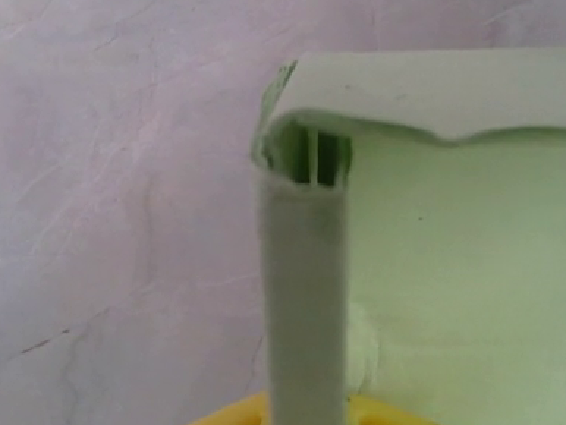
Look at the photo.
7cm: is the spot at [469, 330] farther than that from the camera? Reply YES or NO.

YES.

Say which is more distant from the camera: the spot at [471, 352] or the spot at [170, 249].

That would be the spot at [170, 249].

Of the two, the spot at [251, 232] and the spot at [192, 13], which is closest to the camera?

The spot at [251, 232] is nearer.

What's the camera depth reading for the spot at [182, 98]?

It's about 22.0cm away.

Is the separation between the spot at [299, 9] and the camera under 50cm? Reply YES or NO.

YES.

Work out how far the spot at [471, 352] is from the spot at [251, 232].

I get 11.2cm.

